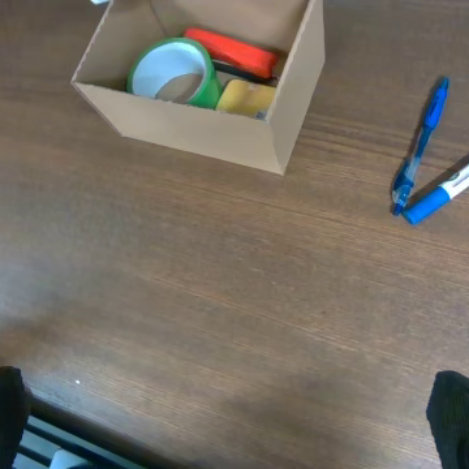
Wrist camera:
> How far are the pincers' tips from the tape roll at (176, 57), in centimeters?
42cm
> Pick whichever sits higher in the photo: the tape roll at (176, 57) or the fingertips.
the tape roll at (176, 57)
